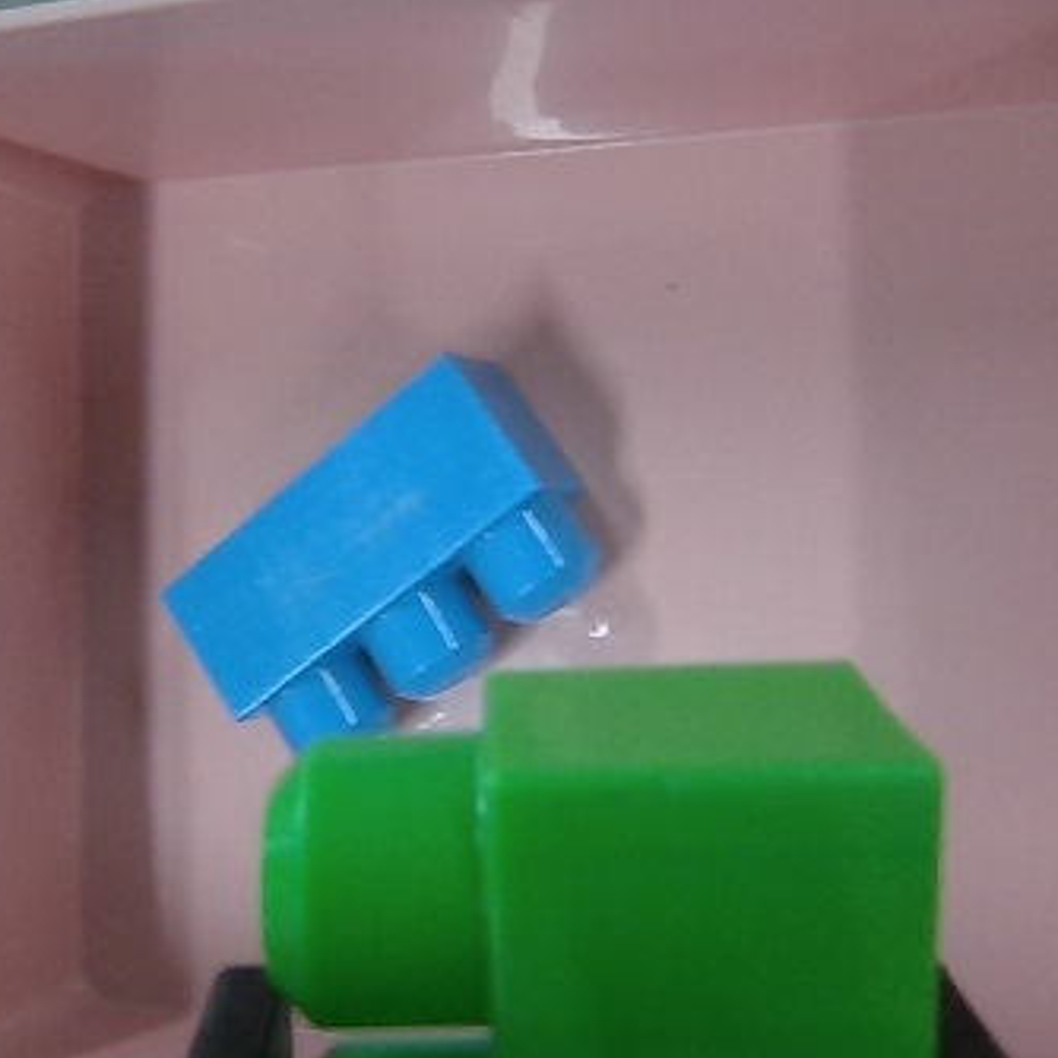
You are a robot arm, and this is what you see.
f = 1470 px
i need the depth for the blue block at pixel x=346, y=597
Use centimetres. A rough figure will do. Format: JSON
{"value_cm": 33}
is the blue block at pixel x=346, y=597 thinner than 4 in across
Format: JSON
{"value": true}
